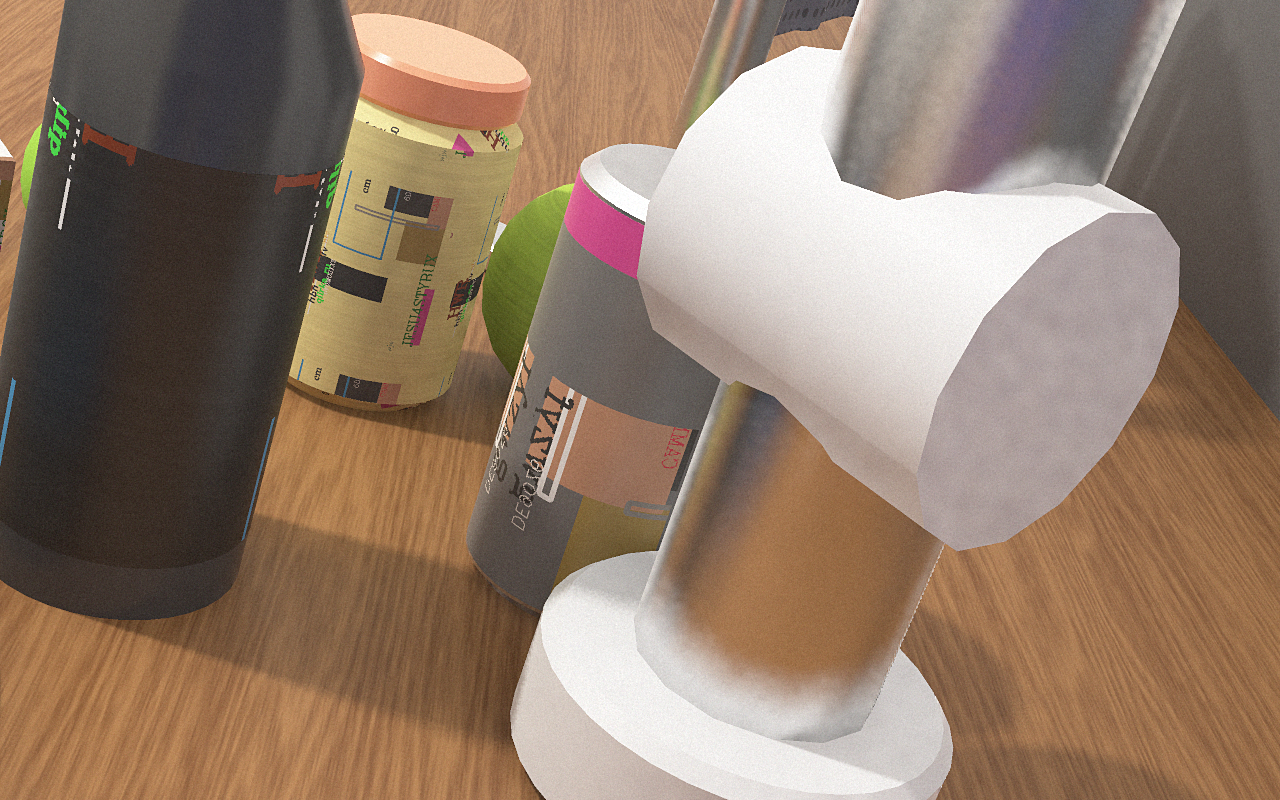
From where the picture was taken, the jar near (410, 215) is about 53.5cm away.
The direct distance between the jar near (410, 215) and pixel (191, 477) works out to 14.1cm.
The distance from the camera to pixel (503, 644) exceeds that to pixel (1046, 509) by 7.7cm.
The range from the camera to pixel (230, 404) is 41.6cm.
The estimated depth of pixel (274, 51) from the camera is 38.0cm.
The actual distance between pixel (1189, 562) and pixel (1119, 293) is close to 32.6cm.
